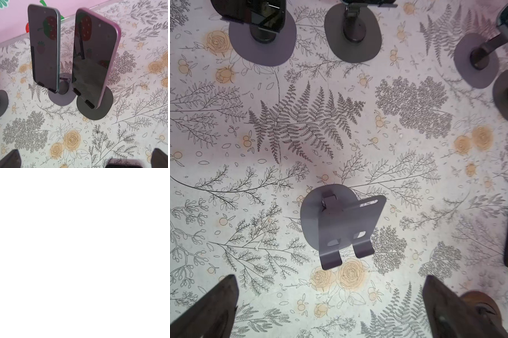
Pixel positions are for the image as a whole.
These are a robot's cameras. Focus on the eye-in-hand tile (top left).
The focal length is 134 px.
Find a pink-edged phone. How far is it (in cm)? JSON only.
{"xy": [93, 55], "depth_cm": 18.7}
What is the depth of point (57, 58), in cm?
24.1
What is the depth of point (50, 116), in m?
0.329
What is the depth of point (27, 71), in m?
0.405
